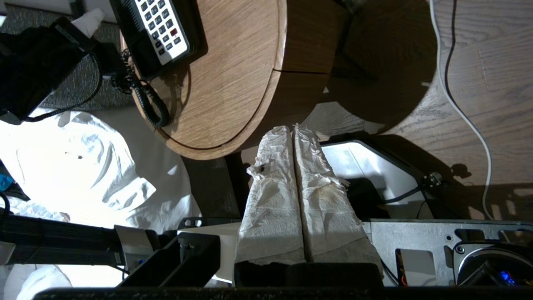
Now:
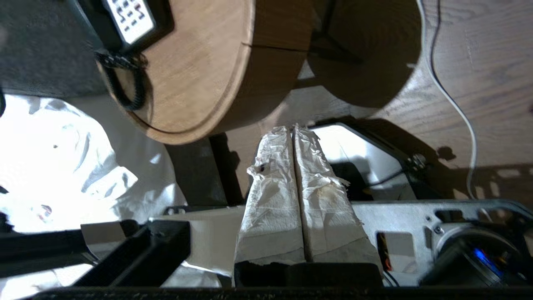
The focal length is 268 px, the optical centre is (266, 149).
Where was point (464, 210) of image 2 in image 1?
[486, 231]
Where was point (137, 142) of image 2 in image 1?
[156, 154]
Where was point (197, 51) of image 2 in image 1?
[228, 74]
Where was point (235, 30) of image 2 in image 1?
[267, 57]
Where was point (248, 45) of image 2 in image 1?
[279, 71]
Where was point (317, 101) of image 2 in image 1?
[331, 117]
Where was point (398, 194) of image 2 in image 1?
[417, 212]
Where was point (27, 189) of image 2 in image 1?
[51, 198]
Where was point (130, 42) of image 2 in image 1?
[163, 65]
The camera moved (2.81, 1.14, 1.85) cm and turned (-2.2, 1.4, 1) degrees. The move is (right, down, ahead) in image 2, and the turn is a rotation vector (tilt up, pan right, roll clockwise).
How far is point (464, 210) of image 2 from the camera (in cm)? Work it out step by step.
In image 1: (486, 231)
Lens distortion: too large to triangulate
Depth by eye ≈ 37.5 cm
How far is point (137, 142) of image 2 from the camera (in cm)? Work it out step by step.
In image 1: (156, 154)
Lens distortion: small
With the camera's turn undone = (156, 154) rotated by (2.2, -1.4, -1) degrees = (148, 146)
Disparity in x = 148 - 137 = 11 px
Pixels from centre = 148 - 266 = -118 px
Depth = (focal length × move right - pixels from centre × move ahead) / disparity = (268 × 2.81 - (-118) × 1.85) / 11 = (753.08 - (-218.3)) / 11 = 971.38 / 11 = 88.3 cm
